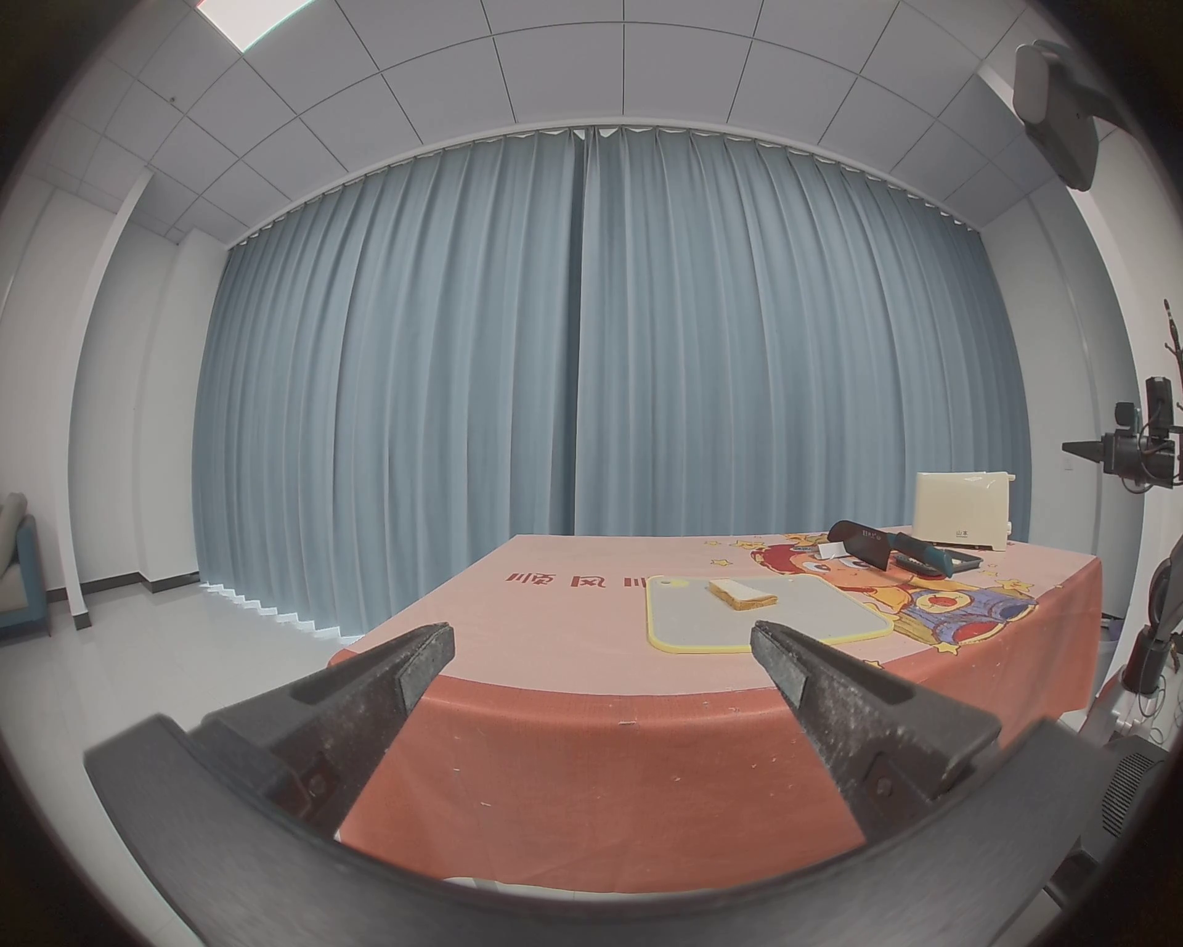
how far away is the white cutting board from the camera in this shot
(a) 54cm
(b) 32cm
(b) 32cm

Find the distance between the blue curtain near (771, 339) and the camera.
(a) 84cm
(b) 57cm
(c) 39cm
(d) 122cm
(d) 122cm

